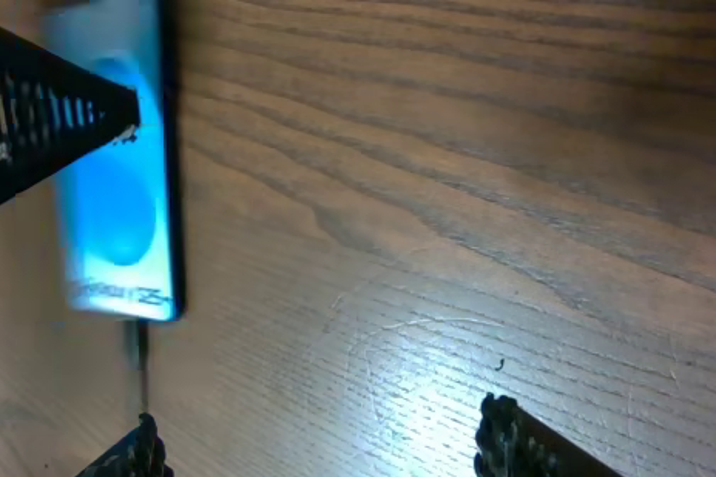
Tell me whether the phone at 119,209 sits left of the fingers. yes
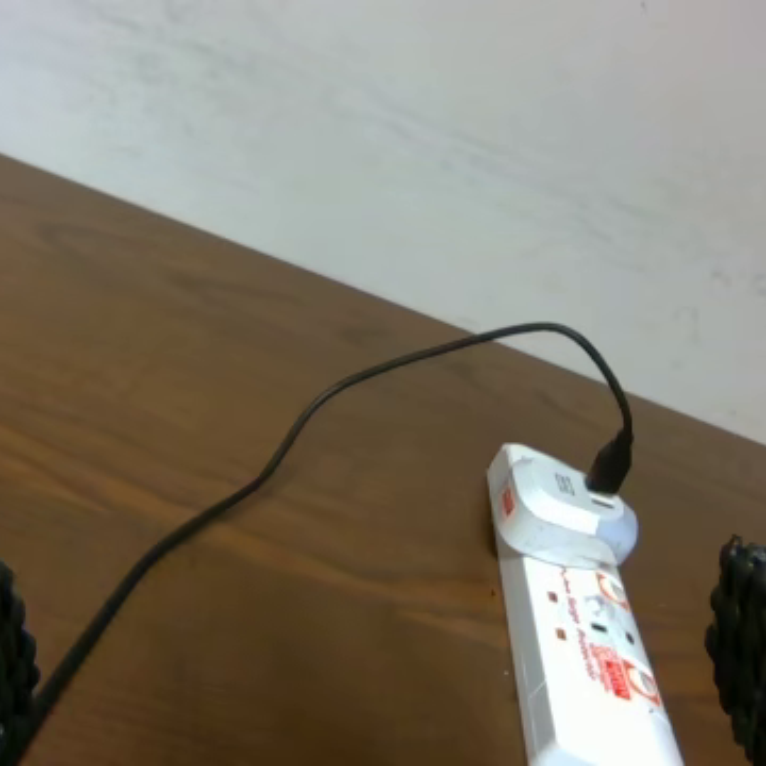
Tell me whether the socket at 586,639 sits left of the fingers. no
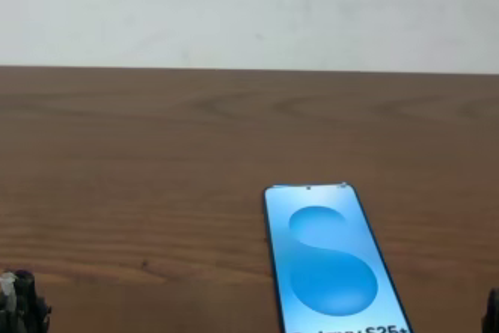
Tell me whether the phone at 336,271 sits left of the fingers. no
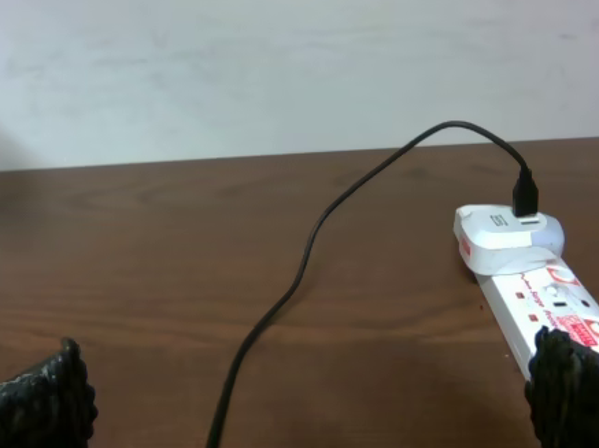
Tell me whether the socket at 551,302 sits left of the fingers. no
